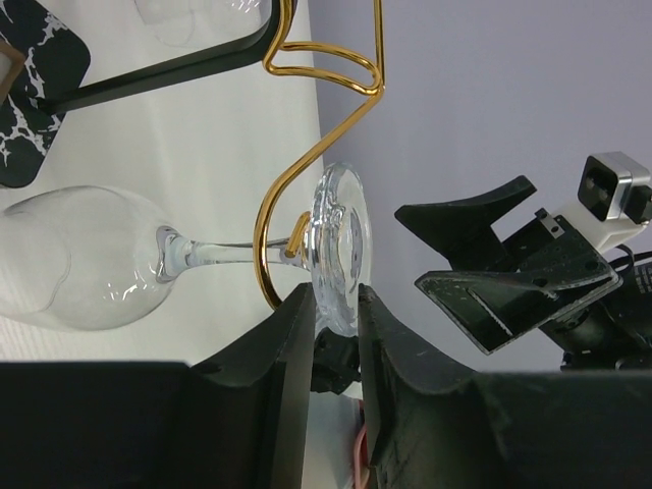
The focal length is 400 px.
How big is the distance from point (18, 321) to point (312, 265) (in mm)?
298

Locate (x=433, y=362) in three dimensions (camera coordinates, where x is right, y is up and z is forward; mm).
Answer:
(20, -23, 78)

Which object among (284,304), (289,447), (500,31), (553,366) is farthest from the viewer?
(553,366)

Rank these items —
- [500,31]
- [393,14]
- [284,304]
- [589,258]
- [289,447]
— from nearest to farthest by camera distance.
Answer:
[289,447], [284,304], [589,258], [500,31], [393,14]

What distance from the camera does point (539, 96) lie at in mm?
633

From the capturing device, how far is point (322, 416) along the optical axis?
792 mm

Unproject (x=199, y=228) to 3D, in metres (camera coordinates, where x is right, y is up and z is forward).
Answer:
(-0.161, 0.020, 0.484)

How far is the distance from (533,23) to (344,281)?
0.652m

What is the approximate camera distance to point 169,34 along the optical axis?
1.403 feet

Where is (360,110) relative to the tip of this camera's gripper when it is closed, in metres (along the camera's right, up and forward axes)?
(0.013, 0.083, 0.038)

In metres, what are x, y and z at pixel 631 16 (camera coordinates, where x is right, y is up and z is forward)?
(0.424, 0.323, 0.558)

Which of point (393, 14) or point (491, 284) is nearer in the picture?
point (491, 284)

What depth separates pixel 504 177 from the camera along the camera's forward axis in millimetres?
691

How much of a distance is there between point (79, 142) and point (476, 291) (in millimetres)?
353

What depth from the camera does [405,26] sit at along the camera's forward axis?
694 mm

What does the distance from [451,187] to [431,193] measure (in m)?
0.039

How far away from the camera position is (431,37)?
2.236ft

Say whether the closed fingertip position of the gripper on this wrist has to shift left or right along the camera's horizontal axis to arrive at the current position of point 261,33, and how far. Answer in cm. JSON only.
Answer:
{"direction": "left", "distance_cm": 3.4}

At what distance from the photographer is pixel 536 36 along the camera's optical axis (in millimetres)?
614

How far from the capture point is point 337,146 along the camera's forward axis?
814mm

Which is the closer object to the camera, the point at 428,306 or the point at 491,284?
the point at 491,284

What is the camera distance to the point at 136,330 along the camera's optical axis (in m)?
0.411

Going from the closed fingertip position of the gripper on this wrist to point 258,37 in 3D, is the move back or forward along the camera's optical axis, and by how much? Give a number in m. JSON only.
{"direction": "forward", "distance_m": 0.037}

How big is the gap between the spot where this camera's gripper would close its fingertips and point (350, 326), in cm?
2.1

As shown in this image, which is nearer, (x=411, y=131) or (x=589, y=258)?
(x=589, y=258)

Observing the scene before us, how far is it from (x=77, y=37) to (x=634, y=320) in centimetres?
50.7

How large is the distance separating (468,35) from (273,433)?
74.7 centimetres
